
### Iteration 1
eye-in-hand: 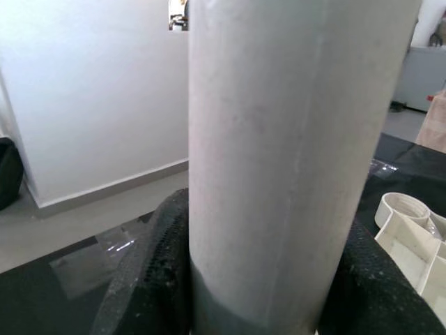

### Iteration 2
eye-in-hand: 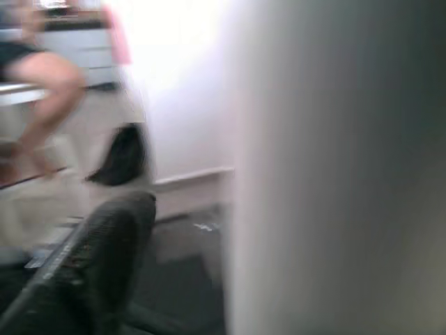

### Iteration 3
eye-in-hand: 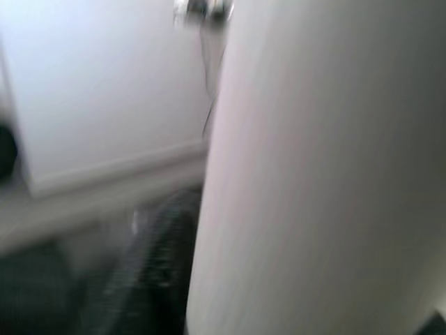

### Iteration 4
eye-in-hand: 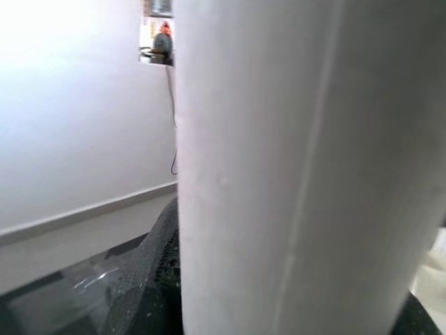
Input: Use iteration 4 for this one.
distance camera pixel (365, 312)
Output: 6.2 cm.
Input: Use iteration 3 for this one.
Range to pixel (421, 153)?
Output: 4.6 cm.
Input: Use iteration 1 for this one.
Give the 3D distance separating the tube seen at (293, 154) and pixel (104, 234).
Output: 37.0 cm.
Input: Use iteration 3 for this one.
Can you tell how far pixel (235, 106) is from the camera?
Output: 4.8 cm.
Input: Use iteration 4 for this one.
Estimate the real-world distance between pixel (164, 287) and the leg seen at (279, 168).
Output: 3.8 cm.
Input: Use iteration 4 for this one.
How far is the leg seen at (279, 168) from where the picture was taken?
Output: 4.7 cm.
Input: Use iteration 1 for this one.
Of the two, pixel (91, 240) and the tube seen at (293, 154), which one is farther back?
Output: Pixel (91, 240).
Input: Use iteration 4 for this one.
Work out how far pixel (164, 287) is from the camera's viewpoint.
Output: 6.2 cm.
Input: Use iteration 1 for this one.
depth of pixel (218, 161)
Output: 5.3 cm.
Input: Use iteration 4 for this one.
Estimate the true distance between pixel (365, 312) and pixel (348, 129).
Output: 4.4 cm.
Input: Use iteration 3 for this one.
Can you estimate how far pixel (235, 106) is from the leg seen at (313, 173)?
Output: 1.7 cm.
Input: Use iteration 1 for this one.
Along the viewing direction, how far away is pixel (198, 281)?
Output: 6.2 cm.
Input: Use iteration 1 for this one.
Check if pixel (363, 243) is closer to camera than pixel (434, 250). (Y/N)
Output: Y.
